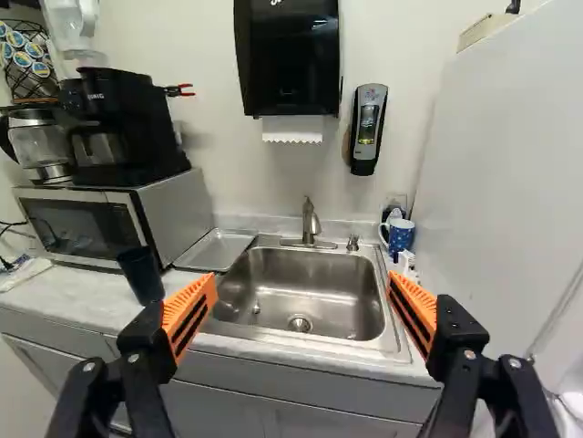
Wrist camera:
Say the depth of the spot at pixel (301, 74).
0.59 metres

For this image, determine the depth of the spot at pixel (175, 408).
0.76 metres

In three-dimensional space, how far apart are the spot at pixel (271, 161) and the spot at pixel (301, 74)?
0.38 metres

